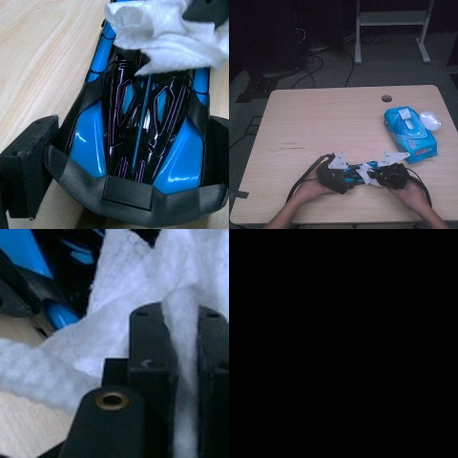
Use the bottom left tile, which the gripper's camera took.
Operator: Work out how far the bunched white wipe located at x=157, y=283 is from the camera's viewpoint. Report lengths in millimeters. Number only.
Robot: 93
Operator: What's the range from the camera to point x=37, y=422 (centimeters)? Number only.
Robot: 13.9
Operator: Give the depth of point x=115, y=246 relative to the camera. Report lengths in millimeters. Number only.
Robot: 109
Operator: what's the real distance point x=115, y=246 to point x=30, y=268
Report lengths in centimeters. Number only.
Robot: 4.0
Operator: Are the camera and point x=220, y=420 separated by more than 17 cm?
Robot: no
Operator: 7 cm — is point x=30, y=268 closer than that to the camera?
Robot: no
